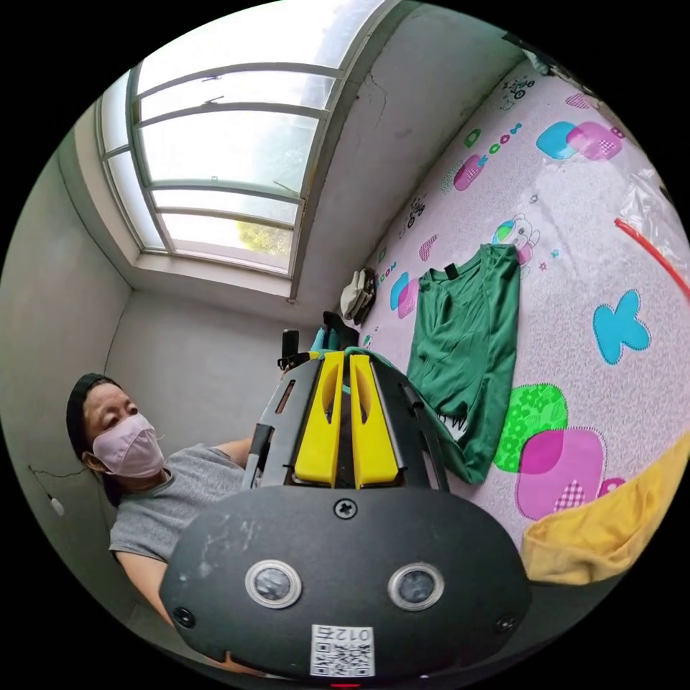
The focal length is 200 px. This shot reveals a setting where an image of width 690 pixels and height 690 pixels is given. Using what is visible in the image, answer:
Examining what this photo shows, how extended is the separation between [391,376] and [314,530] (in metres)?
0.074

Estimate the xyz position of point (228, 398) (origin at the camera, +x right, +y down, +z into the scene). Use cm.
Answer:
(-126.7, 51.8, 199.0)

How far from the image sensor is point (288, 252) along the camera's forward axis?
1642 mm

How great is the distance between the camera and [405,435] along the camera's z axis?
0.070 meters

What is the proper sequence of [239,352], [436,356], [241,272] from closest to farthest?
1. [436,356]
2. [241,272]
3. [239,352]

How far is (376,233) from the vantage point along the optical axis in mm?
1063

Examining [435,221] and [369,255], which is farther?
[369,255]

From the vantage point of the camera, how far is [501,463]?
0.770 ft

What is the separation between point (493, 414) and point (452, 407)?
0.296ft

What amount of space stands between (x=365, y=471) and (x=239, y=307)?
240.2 centimetres

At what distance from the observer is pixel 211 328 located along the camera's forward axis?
202.7 centimetres

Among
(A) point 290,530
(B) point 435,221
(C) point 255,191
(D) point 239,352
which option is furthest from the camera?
(D) point 239,352

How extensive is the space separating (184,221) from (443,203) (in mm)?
2024

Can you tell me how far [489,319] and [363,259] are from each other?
3.679ft

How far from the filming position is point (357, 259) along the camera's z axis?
50.29 inches

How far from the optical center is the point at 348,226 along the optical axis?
104.2cm

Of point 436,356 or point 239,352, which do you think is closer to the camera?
point 436,356

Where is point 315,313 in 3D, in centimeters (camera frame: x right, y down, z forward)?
(-29.1, -39.8, 206.8)

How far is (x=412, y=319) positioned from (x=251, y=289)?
1.637 metres

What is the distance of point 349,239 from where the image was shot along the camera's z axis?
1.131 m

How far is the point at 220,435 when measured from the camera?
1889 millimetres

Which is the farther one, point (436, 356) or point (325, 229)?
point (325, 229)

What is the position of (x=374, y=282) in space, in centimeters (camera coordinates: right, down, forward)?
(17.5, -38.1, 105.6)
